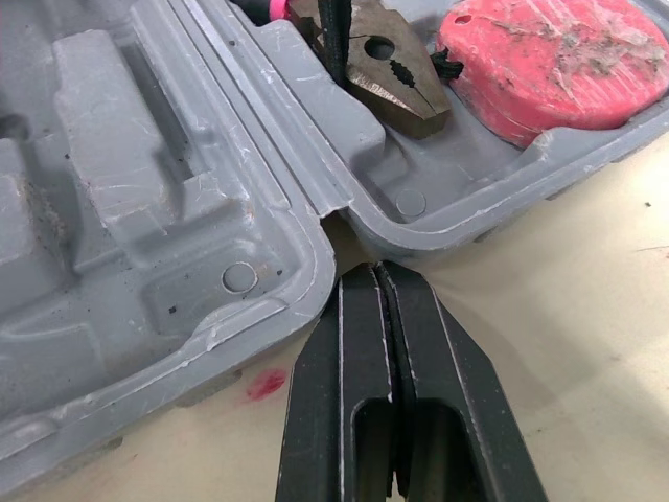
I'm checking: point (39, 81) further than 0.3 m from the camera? No.
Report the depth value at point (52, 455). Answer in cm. It's about 6.3 cm away.
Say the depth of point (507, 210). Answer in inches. It's 3.5 in away.
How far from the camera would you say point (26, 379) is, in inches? I'd say 3.4 in.
